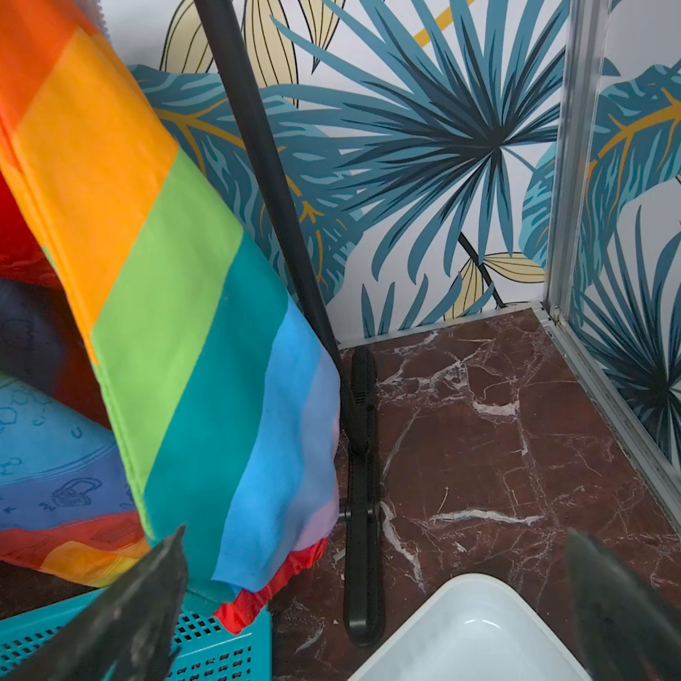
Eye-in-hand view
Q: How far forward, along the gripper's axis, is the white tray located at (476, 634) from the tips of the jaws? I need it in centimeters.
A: Approx. 15.1 centimeters.
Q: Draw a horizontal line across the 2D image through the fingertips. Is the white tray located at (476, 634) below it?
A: Yes.
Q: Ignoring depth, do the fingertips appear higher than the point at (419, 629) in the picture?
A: Yes.
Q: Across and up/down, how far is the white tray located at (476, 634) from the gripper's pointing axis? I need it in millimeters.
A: Right 98 millimeters, down 324 millimeters.
